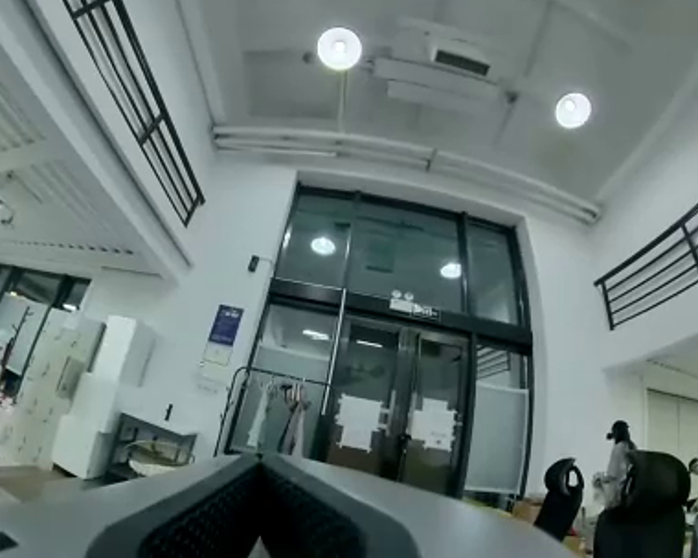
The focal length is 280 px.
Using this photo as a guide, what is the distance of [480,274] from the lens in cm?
392.2

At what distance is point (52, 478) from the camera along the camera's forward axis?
1086 millimetres

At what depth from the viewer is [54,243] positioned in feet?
8.493

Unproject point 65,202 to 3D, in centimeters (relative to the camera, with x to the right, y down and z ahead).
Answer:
(-277.3, -94.2, 188.5)

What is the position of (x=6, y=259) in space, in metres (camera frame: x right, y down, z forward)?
(-5.585, -0.646, 2.450)

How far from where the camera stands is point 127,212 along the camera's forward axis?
1767 millimetres

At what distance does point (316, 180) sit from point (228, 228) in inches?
59.64

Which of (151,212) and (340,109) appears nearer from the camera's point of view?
(151,212)

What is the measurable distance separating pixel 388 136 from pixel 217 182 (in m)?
2.622

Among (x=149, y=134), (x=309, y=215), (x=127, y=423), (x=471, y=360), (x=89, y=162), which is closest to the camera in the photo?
(x=89, y=162)

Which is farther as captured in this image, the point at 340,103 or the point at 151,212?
the point at 340,103

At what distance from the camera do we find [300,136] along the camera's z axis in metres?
3.636

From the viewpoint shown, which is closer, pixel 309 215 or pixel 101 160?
pixel 101 160

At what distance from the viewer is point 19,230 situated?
2.238 metres

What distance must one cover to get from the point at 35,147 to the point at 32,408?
8.350 feet

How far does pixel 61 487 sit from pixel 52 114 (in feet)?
9.044

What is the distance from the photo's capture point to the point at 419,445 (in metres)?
2.687

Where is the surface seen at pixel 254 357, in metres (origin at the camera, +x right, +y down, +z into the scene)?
(-1.003, 0.846, 2.813)

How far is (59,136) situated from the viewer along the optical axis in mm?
1058

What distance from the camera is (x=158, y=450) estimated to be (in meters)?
1.771

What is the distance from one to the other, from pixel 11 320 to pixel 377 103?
21.576 feet

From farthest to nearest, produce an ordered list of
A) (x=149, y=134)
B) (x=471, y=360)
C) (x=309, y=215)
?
(x=309, y=215), (x=471, y=360), (x=149, y=134)

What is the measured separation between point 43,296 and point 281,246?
12.634ft
